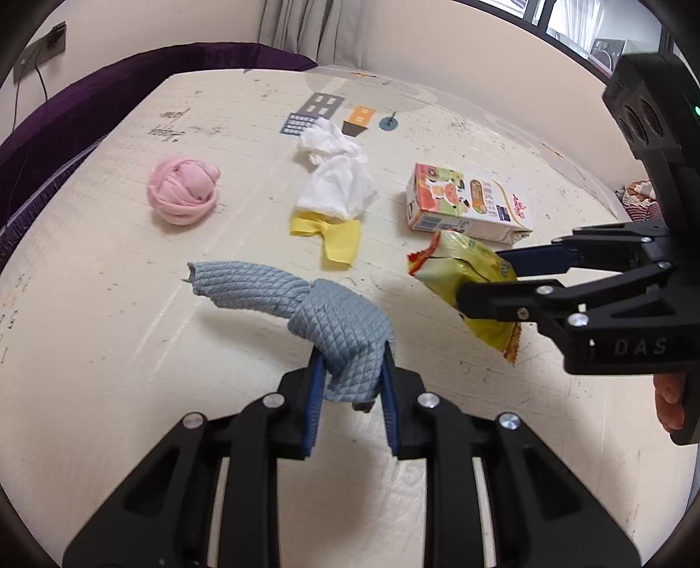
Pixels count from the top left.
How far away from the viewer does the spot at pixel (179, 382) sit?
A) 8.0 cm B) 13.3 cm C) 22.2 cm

B

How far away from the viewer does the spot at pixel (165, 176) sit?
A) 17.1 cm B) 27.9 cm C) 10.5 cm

A

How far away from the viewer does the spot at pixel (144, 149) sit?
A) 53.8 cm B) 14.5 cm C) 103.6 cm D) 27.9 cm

D

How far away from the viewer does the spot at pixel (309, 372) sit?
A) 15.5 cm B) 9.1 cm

B

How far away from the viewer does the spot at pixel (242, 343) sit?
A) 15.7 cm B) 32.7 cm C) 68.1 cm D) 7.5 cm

A

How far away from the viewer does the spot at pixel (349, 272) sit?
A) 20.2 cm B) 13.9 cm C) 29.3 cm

A

